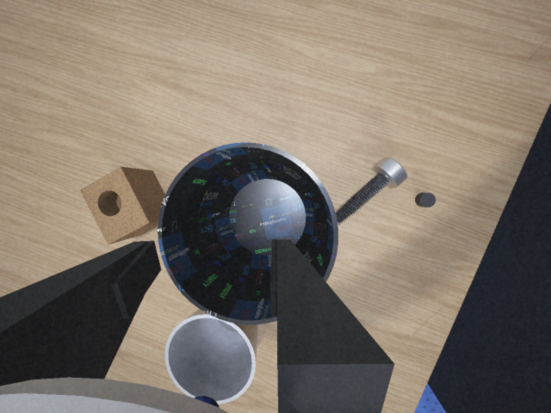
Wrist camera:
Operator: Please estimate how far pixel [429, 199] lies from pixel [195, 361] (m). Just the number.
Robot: 0.280
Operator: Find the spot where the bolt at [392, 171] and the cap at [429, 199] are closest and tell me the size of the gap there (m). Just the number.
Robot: 0.024
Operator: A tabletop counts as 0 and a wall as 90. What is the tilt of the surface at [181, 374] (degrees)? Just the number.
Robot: 82
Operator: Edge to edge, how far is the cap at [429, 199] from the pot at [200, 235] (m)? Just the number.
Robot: 0.104
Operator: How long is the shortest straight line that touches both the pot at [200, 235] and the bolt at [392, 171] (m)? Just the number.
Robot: 0.016
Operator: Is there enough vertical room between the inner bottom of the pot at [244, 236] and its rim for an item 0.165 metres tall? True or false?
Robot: False
